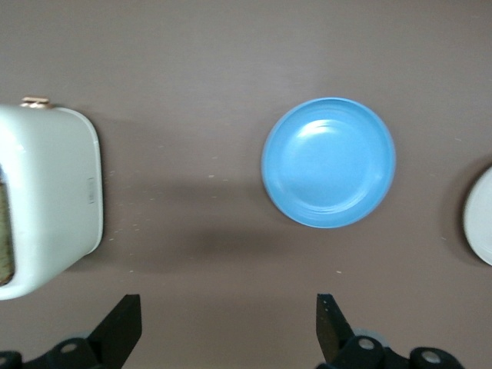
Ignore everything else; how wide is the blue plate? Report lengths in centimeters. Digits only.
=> 20.1
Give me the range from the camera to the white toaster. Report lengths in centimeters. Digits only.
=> 34.2
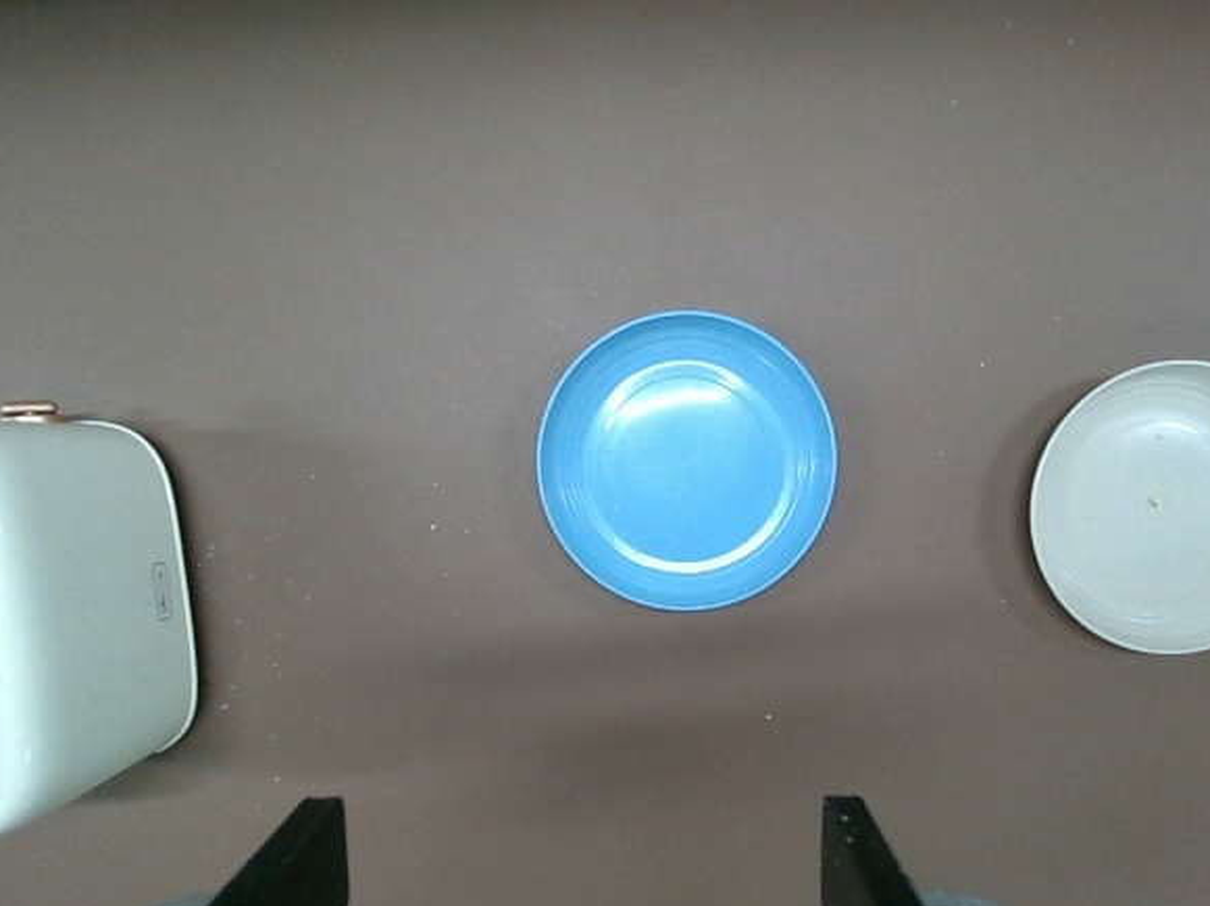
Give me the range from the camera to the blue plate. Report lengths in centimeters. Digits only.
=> 54.7
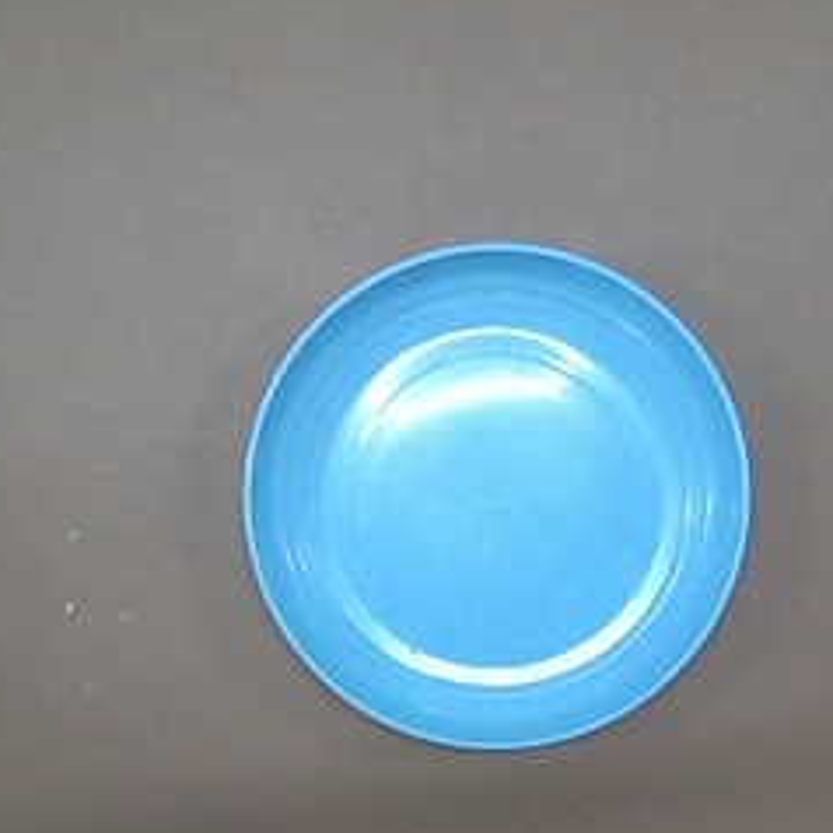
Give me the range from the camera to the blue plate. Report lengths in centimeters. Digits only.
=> 54.6
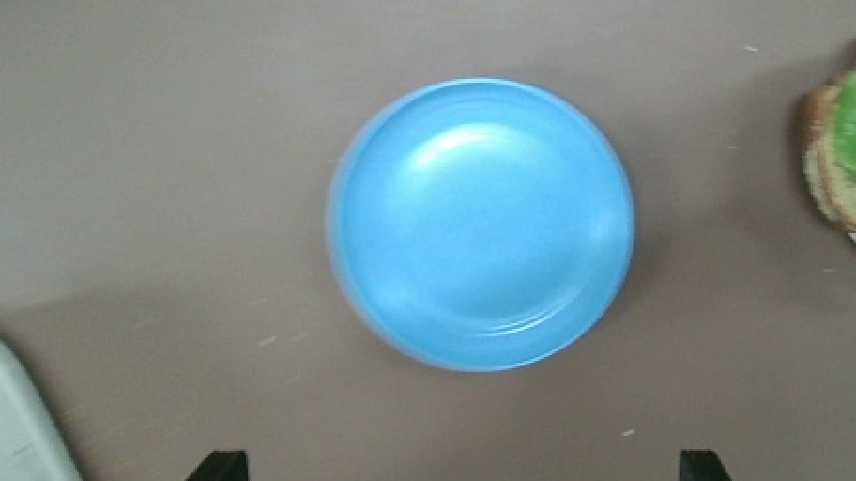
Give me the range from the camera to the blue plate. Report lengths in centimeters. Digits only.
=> 49.6
